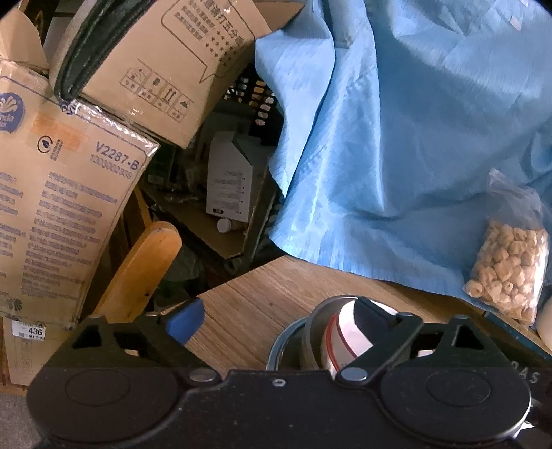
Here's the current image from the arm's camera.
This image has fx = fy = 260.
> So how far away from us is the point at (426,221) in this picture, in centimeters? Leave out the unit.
40
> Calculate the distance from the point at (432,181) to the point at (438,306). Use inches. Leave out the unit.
8
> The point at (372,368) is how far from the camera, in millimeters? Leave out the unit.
61
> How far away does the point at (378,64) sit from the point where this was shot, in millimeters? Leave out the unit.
281
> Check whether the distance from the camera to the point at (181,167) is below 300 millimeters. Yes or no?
no
